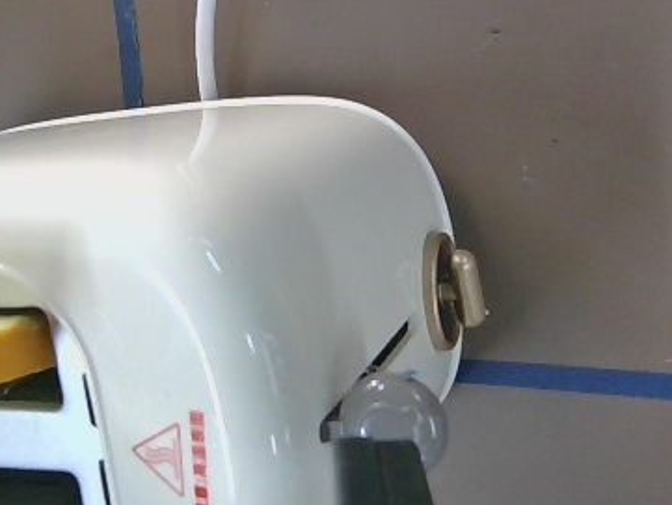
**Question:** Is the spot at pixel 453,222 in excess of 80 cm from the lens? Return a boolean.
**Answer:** False

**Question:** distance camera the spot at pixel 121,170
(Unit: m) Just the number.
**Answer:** 0.207

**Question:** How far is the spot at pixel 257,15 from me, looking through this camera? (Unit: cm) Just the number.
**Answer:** 33.3

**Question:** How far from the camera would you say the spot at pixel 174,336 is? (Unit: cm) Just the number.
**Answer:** 18.8

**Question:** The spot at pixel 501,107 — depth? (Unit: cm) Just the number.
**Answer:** 31.2

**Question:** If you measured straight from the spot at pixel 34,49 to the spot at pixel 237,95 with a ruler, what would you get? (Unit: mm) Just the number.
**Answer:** 100

